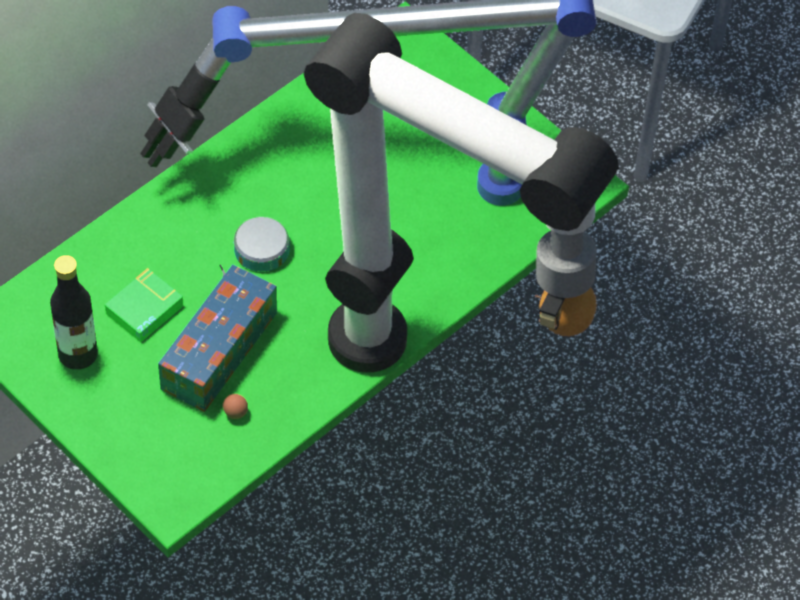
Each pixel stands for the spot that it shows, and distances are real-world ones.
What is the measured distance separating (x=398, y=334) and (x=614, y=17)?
1.153m

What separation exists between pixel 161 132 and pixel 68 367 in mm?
383

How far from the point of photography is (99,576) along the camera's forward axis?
4.538 meters

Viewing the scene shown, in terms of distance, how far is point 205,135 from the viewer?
4420mm

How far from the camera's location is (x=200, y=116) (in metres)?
3.804

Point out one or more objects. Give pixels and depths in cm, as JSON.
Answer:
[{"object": "bottle", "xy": [72, 318], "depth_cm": 366.5}, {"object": "box", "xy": [144, 305], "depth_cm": 381.4}]

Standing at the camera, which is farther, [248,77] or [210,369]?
[248,77]

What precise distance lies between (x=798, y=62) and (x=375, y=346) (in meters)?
1.790

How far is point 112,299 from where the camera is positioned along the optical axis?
381.8 centimetres

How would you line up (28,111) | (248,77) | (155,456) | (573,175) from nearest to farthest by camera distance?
(573,175) → (155,456) → (28,111) → (248,77)

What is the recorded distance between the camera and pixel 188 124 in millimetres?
3800

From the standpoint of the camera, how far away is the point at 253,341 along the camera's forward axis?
3.803 metres

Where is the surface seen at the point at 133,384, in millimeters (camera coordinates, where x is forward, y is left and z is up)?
(3768, 394, -125)

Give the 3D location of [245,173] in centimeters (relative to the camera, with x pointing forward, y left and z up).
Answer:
(399.0, 24.2, 19.8)

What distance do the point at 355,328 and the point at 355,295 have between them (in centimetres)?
11.3

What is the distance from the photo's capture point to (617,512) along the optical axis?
15.227 ft

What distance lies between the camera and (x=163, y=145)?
151.04 inches

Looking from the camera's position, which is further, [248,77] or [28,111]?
[248,77]
